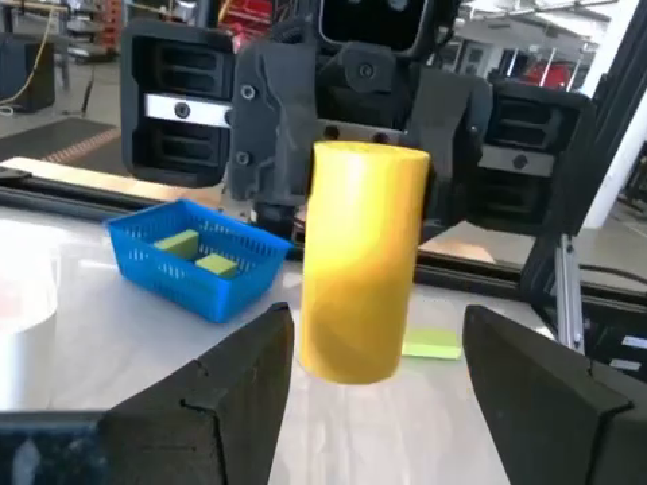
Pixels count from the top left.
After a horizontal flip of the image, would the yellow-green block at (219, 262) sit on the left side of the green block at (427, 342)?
No.
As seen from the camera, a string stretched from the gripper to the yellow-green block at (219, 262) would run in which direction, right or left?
Left.
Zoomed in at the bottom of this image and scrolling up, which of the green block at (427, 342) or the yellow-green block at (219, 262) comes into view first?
The green block.
